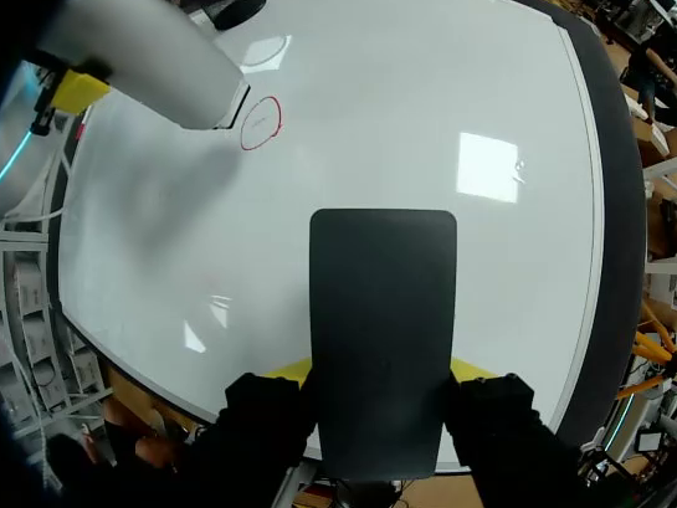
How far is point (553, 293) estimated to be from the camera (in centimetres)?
16.8

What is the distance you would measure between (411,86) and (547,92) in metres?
0.150

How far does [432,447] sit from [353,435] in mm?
34

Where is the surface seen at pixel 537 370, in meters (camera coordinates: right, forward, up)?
(0.176, 0.168, -0.106)

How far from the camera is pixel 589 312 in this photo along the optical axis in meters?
0.158

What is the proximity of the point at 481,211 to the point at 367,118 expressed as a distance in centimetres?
12.2

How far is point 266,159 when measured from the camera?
216 millimetres

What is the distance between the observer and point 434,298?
0.268 ft

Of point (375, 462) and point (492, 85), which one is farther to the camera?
point (492, 85)

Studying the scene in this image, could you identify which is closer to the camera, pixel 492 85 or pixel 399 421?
pixel 399 421

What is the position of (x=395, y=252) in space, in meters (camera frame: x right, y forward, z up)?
(0.018, 0.083, 0.000)

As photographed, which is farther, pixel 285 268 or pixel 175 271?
pixel 175 271

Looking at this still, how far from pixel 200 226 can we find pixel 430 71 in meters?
0.260

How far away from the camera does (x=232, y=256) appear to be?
220 millimetres

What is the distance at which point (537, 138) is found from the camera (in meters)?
0.171

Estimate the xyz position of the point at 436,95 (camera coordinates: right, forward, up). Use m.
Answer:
(0.081, 0.189, 0.142)

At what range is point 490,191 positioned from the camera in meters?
0.180

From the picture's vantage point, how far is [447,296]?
0.081 metres

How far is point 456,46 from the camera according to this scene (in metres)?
0.184

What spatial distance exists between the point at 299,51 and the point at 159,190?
21.3cm

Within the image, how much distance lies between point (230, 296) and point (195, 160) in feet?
0.471
